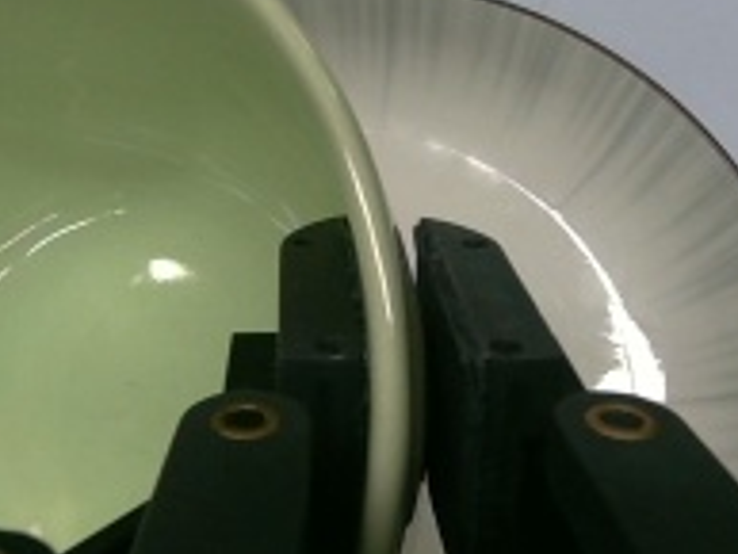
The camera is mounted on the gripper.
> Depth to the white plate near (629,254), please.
about 17.1 centimetres
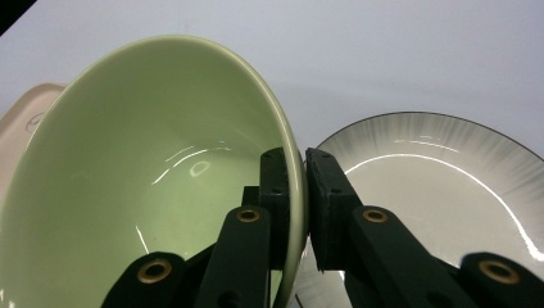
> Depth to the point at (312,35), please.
about 31.3 centimetres
